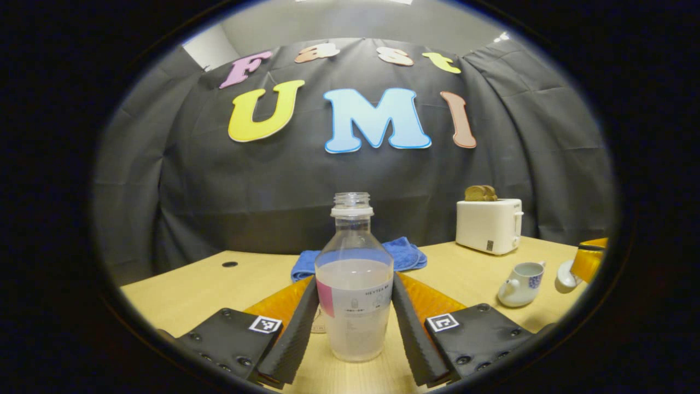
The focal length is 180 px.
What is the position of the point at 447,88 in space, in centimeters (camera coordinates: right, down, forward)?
(45.1, -59.4, 57.0)

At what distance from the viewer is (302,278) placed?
37.0 cm

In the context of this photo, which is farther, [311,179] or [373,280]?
[311,179]

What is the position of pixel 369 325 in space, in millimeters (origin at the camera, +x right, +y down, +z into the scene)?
(14, 108, 99)

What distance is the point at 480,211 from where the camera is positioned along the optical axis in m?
0.406

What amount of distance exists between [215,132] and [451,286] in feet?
3.278

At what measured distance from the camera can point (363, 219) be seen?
0.121m

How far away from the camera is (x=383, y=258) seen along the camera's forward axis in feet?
0.369

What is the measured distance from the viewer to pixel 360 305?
97 mm

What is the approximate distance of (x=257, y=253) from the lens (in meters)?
0.571

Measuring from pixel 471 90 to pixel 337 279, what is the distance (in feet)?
3.544

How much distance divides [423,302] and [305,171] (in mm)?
528

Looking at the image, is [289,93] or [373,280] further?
[289,93]

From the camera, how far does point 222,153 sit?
0.538 m

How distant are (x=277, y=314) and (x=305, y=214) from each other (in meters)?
0.489

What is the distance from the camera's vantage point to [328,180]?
54.3 cm
